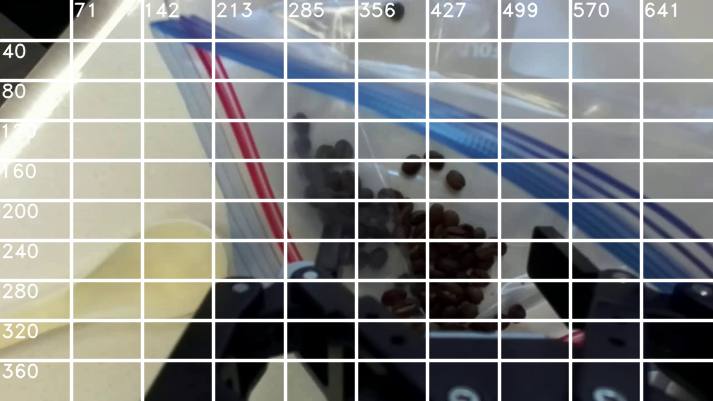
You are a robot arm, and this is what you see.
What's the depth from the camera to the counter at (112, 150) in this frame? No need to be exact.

165mm

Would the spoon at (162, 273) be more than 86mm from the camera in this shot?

yes

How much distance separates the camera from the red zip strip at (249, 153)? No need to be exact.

175mm

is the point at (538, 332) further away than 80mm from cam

yes

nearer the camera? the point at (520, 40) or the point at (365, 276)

the point at (365, 276)

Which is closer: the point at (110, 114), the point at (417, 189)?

the point at (110, 114)

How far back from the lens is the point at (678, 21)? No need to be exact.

237mm

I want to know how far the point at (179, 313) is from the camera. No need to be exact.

158mm

